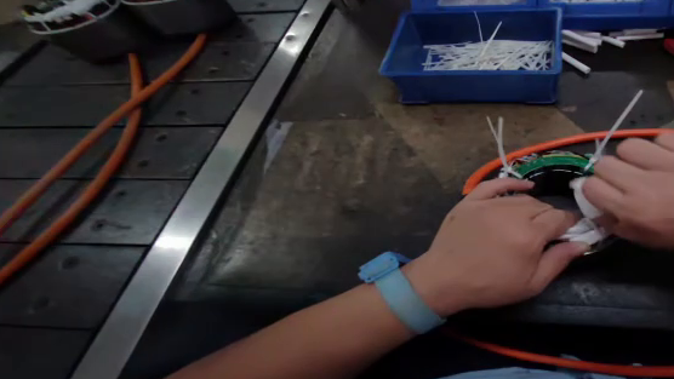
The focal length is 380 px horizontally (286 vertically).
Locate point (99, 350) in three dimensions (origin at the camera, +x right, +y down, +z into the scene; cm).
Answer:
(-18.9, 18.9, 45.7)

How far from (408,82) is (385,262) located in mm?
287

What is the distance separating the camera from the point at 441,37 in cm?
52.8

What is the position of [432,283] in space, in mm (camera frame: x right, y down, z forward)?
(56, 79, 238)

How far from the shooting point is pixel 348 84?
1.760ft

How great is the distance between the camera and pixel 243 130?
55.6 centimetres

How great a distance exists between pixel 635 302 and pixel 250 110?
1.747ft

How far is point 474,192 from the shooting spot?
0.832 feet

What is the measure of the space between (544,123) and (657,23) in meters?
0.230

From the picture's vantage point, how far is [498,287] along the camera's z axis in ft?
0.713

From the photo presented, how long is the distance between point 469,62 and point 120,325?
1.642ft

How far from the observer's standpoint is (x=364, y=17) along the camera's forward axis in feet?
1.989

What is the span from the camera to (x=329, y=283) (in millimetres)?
393

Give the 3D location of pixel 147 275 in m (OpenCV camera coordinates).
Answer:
(-0.167, 0.112, 0.485)

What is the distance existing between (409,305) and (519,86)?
1.068ft

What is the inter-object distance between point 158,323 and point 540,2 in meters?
0.593

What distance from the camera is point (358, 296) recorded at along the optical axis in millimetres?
263

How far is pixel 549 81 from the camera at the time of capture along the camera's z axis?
36.8 centimetres
